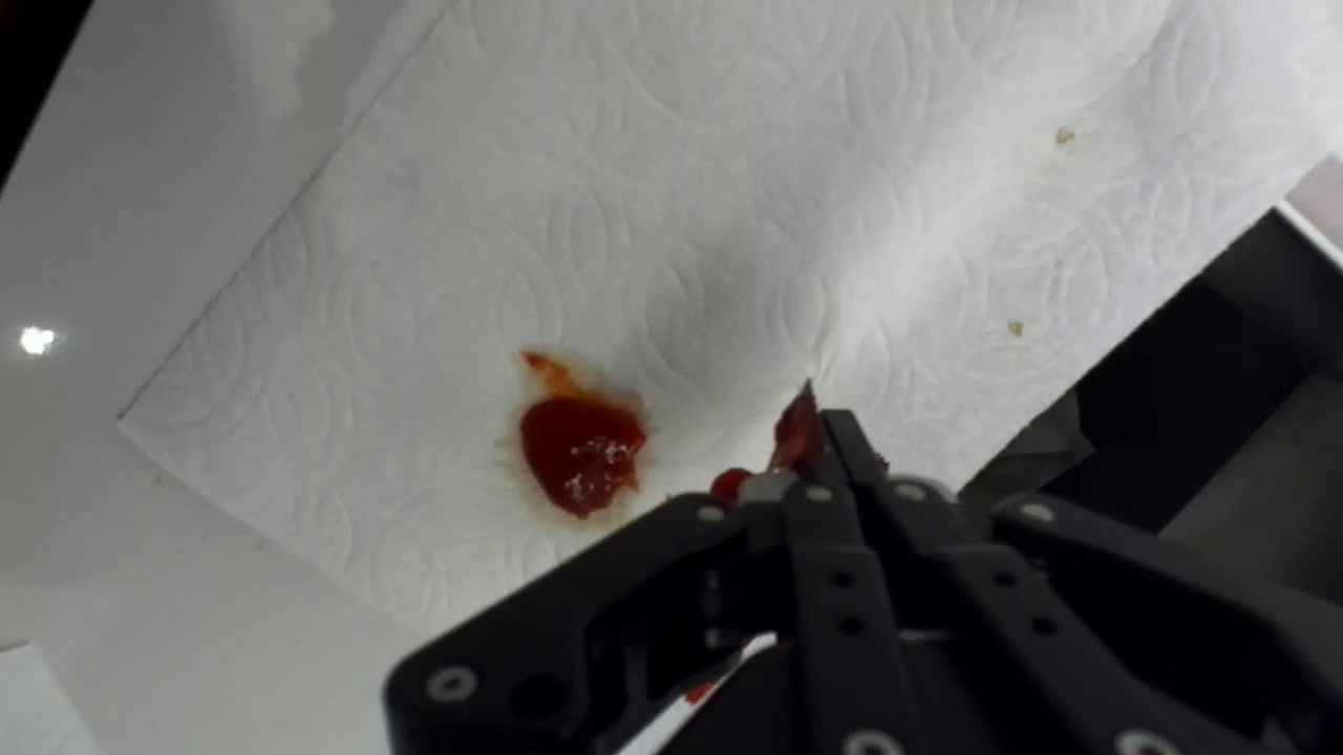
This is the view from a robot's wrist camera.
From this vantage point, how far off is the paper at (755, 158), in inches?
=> 7.5 inches
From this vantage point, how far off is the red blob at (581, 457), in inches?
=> 8.1 inches
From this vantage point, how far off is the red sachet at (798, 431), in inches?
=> 6.0 inches
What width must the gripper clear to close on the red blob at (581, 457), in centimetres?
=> 3.6 centimetres
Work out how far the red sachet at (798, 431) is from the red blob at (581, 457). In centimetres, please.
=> 7.4 centimetres
